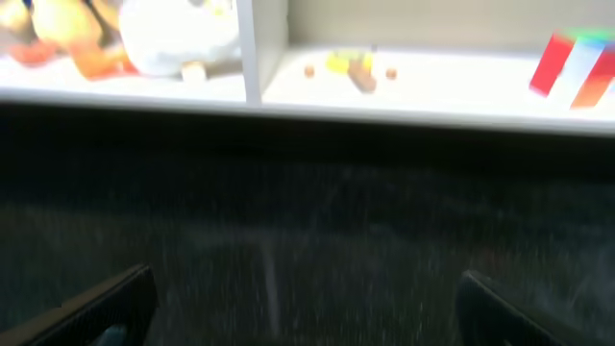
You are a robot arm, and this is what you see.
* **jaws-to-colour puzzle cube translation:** right by 21.4 cm, then up by 3.6 cm, then forward by 19.5 cm
